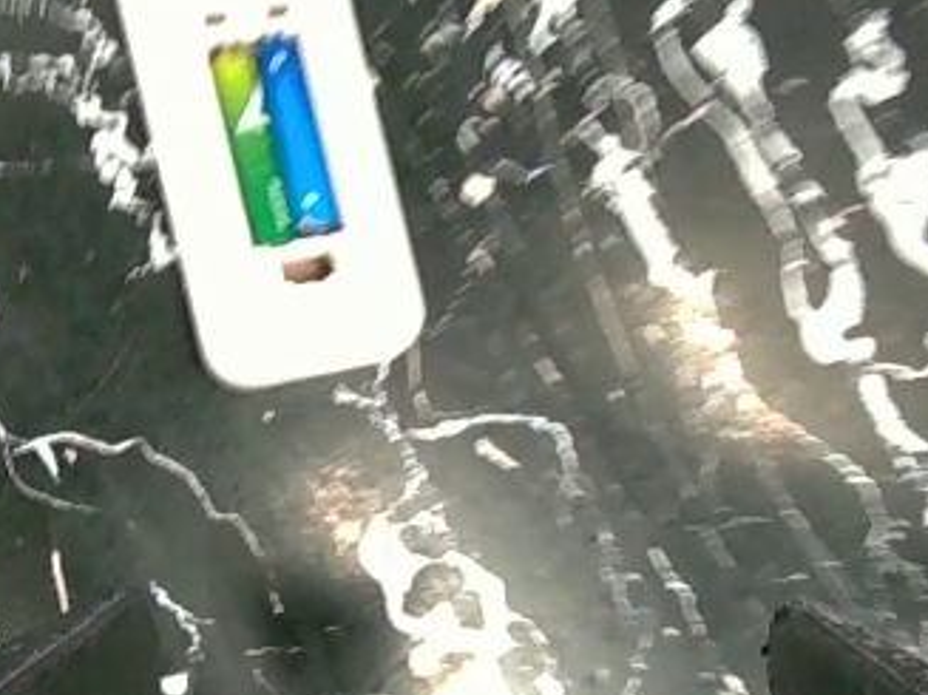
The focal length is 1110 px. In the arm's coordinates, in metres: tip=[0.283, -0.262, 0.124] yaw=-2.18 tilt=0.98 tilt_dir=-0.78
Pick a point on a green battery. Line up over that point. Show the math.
Green battery: at (234, 60)
Spot straight below the gripper: (336, 599)
Error right in the image ≈ -0.029 m
Error up in the image ≈ 0.115 m
Image right, in the arm's axes = (cos(yaw), sin(yaw)) = (cos(-2.18), sin(-2.18)) = (-0.572, -0.820)
Image up, in the arm's axes = (-sin(yaw), cos(yaw)) = (0.820, -0.572)
Move = error right × image right + error up × image up = -0.029 × (-0.572, -0.820) + 0.115 × (0.820, -0.572) = (0.111, -0.042) m
Goal = tip + move = (0.283, -0.262) + (0.111, -0.042) = (0.394, -0.304) m
Length of the move = √(0.111² + (-0.042)²) = 0.119 m
Lined up before moving (within 0.02 m)? 0.119 ≥ 0.02, so no
